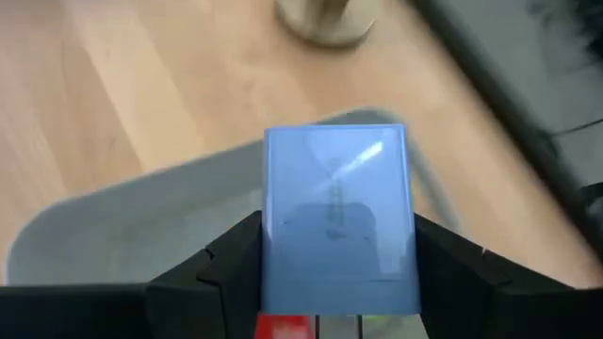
[INFO] object width the light blue block seen at x=340, y=266: 1.6 in
[INFO] depth at the light blue block seen at x=340, y=266: 3.2 in
